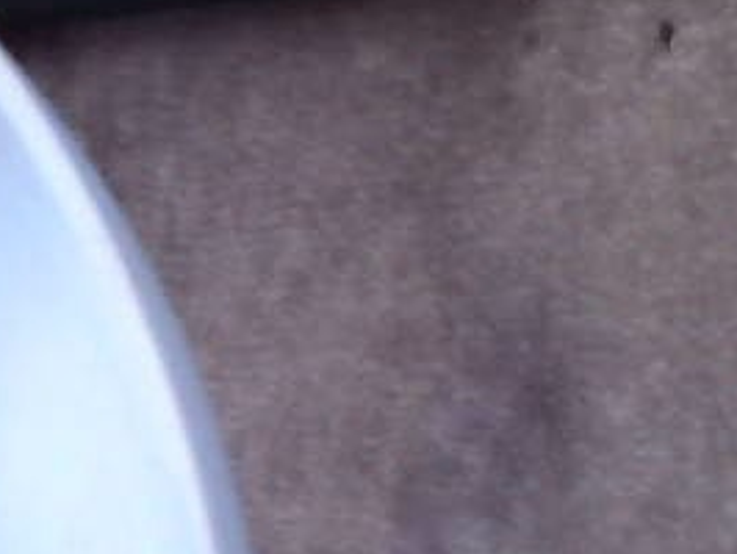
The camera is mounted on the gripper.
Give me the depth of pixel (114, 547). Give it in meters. ~0.13 meters
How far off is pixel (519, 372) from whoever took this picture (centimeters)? ~21 centimeters
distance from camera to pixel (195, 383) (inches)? ~4 inches
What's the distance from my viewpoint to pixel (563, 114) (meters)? ~0.22 meters
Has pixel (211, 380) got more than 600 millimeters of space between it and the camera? no
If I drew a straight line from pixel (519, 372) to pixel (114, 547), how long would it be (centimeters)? ~10 centimeters
